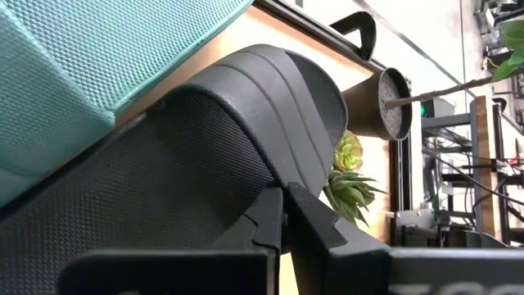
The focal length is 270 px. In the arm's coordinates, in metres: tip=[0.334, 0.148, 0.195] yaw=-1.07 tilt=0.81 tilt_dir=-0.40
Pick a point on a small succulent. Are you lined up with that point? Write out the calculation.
Small succulent: at (348, 152)
Where the gripper would land if it went straight down: (231, 192)
Offset right in the image ≈ 0.253 m
Offset up in the image ≈ 0.047 m
Image right, in the arm's axes = (cos(yaw), sin(yaw)) = (cos(-1.07), sin(-1.07)) = (0.480, -0.877)
Image up, in the arm's axes = (-sin(yaw), cos(yaw)) = (0.877, 0.480)
Move = offset right · image right + offset up · image up = 0.253 · (0.480, -0.877) + 0.047 · (0.877, 0.480) = (0.163, -0.199) m
Target = tip + move = (0.334, 0.148) + (0.163, -0.199) = (0.497, -0.051) m
Length of the move = √(0.163² + (-0.199)²) = 0.257 m
Lined up (within 0.02 m)? 0.257 ≥ 0.02, so no
